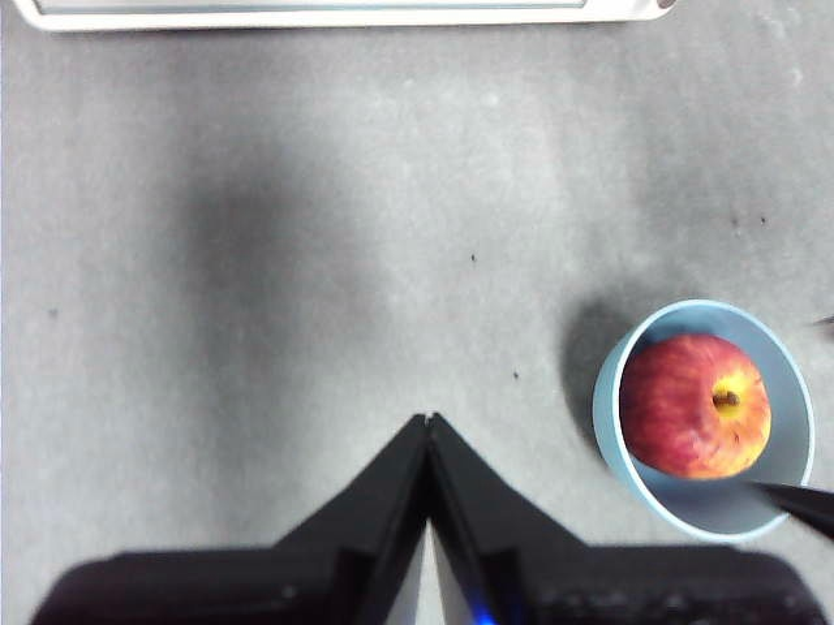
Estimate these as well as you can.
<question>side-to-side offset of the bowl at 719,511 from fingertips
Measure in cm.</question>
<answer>Should be 15.4 centimeters right.</answer>
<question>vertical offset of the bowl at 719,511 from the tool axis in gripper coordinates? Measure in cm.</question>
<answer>The up/down offset of the bowl at 719,511 from the tool axis, in the tool frame, is 13.8 centimeters down.</answer>
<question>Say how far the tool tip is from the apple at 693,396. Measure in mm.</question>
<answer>The fingertips are 215 millimeters from the apple at 693,396.</answer>
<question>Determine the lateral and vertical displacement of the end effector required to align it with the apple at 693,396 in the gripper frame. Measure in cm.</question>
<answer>To line the gripper up with the apple at 693,396 in its own frame, it should move 13.1 centimeters right and 7.0 centimeters down.</answer>
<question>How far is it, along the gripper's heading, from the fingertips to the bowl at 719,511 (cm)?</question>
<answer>Approx. 15.4 centimeters.</answer>
